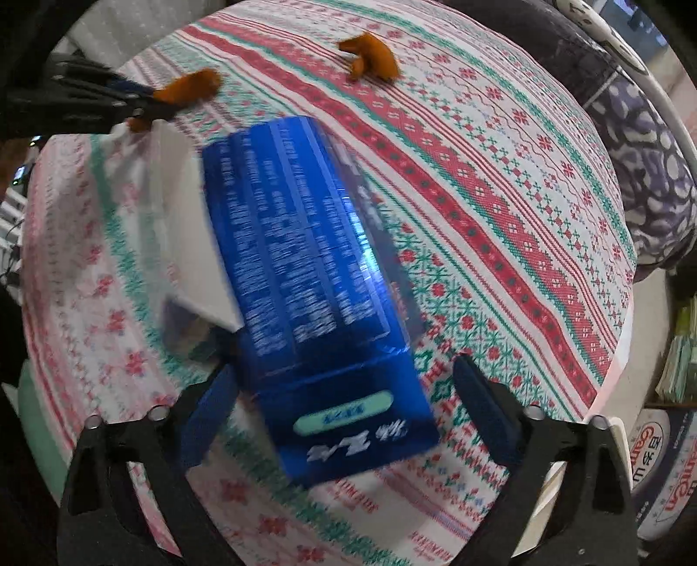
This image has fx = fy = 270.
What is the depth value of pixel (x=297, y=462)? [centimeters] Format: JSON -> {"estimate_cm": 8.7}
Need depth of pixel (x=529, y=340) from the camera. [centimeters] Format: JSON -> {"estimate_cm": 12.7}
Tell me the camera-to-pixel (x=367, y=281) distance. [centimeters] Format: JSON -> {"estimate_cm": 9.5}
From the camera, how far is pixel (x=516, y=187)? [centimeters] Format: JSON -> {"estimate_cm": 14.7}
